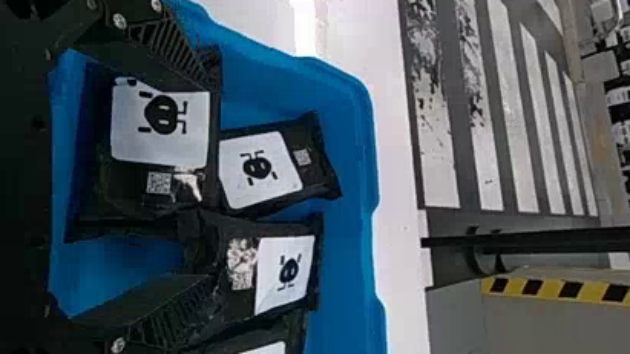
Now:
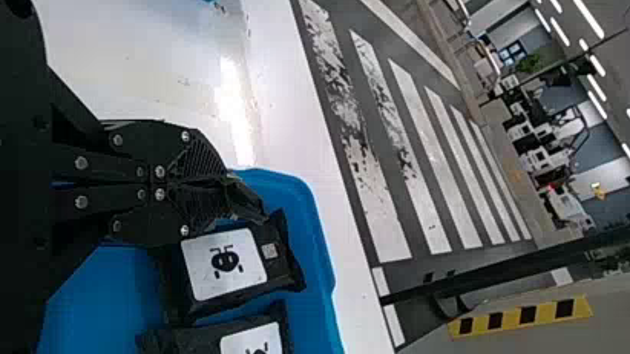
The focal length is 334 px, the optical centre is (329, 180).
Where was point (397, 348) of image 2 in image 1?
[426, 289]
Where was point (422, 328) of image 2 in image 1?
[453, 277]
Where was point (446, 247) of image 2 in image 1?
[499, 205]
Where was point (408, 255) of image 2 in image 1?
[456, 204]
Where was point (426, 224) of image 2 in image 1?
[483, 178]
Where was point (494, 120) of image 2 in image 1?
[595, 77]
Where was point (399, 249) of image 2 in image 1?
[448, 196]
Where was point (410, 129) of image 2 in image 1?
[490, 72]
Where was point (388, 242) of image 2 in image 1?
[438, 188]
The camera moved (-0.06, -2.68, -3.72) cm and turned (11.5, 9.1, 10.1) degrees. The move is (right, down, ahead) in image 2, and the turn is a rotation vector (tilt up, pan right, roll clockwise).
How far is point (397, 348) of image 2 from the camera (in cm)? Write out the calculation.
Match in image 1: (426, 289)
Lens distortion: small
Without the rotation = (426, 289) rotated by (-11.5, -9.1, -10.1) degrees = (401, 347)
Shift in x = 401 − 397 = 4 px, too small to triangulate
Depth by eye ≈ 172.1 cm
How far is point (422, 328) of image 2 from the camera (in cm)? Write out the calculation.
Match in image 1: (453, 277)
Lens distortion: small
Without the rotation = (453, 277) rotated by (-11.5, -9.1, -10.1) degrees = (424, 328)
Shift in x = 424 − 422 = 2 px, too small to triangulate
Depth by eye ≈ 196.8 cm
